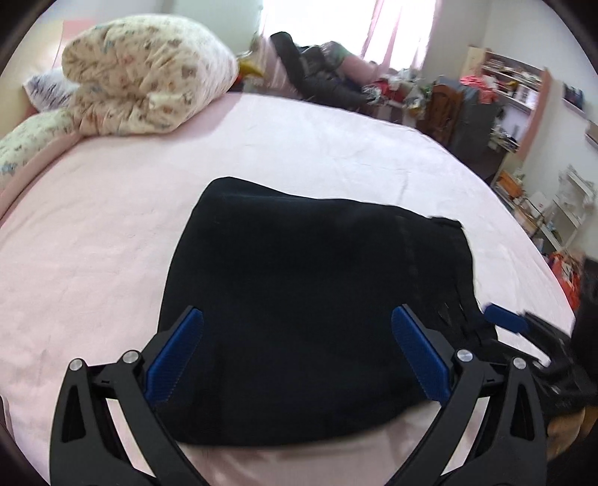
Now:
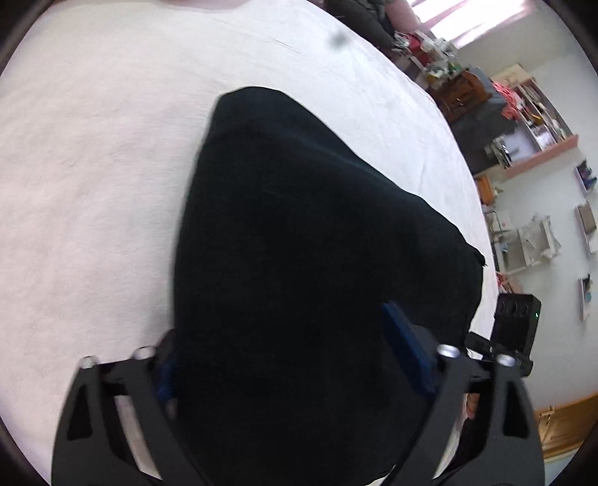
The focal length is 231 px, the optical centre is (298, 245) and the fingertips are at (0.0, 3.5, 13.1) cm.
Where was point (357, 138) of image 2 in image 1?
[319, 188]
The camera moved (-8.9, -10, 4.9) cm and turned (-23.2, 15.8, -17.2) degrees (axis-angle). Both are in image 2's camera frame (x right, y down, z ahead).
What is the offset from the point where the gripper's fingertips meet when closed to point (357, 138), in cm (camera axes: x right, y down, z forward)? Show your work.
Match in image 1: (319, 188)
Lens distortion: too large to triangulate
Depth ≈ 27.1 cm
Right of the camera ≈ 7.8 cm
Down from the camera ≈ -14.0 cm
Offset = (right, down, depth) - fingertips = (7.8, -14.0, 27.1) - (0.0, 3.5, 13.1) = (7.8, -17.5, 14.0) cm
Between the fingers? no
